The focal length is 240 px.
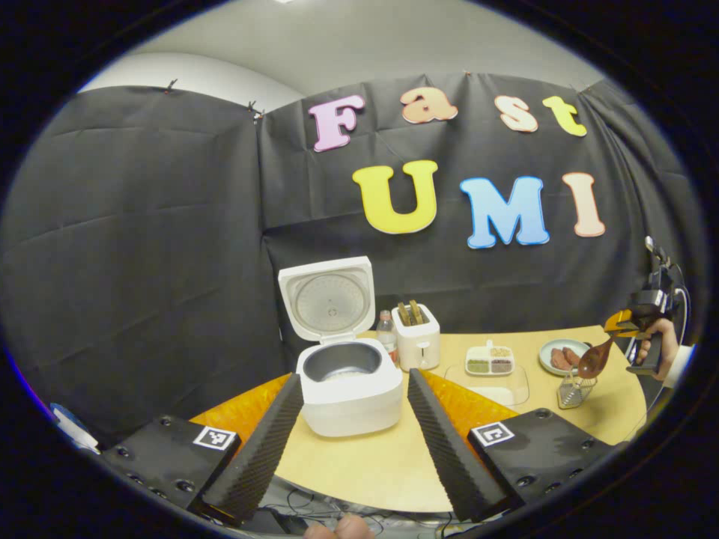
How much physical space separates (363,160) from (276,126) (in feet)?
2.18

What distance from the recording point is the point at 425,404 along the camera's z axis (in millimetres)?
99

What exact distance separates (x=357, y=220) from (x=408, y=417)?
2.929ft

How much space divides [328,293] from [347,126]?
0.94 metres

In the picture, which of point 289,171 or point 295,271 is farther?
point 289,171

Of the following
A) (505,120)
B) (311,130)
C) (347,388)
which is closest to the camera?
(347,388)

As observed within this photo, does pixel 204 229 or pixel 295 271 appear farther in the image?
pixel 204 229

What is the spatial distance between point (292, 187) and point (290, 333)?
0.89 meters

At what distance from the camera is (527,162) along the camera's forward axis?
732mm

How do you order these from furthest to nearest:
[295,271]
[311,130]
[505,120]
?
[311,130] > [505,120] > [295,271]

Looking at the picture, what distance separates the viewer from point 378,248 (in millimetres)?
1049

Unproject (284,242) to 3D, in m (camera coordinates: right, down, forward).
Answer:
(-0.388, -0.157, 1.183)

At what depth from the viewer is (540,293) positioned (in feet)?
2.70

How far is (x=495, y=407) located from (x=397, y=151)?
1093 millimetres

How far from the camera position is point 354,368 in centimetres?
68.2

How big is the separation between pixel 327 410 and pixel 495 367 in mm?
553

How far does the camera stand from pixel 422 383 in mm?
118

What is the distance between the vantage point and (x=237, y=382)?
883 millimetres

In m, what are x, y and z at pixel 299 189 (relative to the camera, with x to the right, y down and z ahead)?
(-0.304, -0.463, 1.129)

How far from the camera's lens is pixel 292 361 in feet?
4.06

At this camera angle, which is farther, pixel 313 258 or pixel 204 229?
pixel 313 258

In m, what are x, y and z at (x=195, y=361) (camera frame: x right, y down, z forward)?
(-0.651, 0.414, 0.719)

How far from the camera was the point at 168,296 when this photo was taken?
2.207 feet
